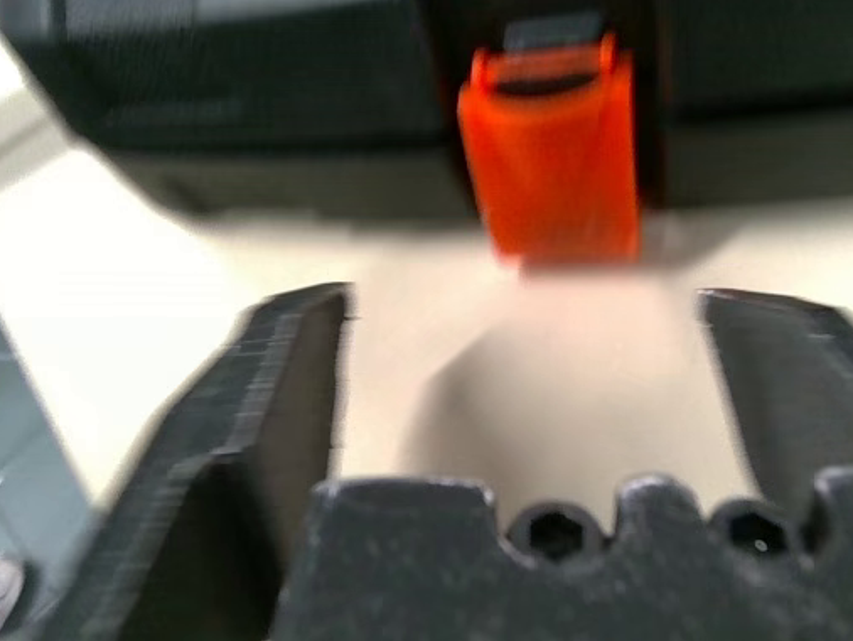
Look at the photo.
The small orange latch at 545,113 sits 9.9 centimeters from the camera.
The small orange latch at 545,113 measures 2.7 centimeters across.
